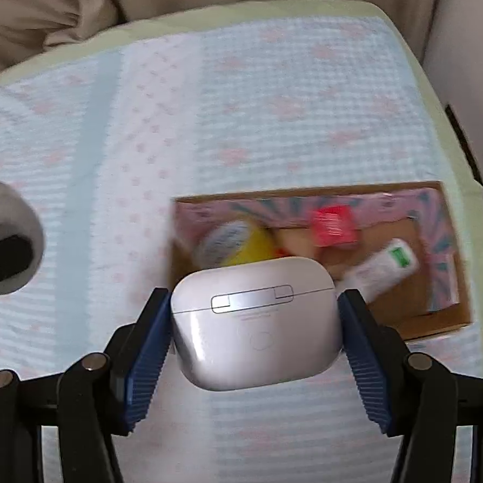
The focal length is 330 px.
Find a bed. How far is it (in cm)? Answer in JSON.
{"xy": [296, 124], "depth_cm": 51.2}
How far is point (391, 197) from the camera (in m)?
0.366
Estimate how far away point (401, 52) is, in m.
0.554
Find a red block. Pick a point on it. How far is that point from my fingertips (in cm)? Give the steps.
Where the fingertips would meet: pixel (256, 302), depth: about 12.9 cm
Red block: pixel (331, 225), depth: about 33.7 cm
Ahead = object depth - fingertip depth = 33.7 - 12.9 = 20.8 cm
Right of the fingertips: about 7.9 cm
Down from the fingertips: about -2.2 cm
Straight-line distance = sqrt(ahead^2 + right^2 + down^2) = sqrt(20.8^2 + 7.9^2 + (-2.2)^2) = 22.4 cm
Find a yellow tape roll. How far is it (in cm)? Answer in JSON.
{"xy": [237, 246], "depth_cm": 36.0}
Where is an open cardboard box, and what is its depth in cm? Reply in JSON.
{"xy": [450, 275], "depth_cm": 32.2}
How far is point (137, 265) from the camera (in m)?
0.451
